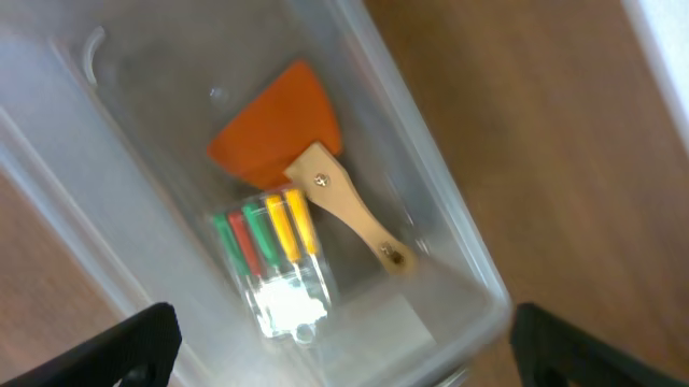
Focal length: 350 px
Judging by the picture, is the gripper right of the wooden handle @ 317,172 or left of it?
right
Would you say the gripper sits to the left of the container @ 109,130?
no
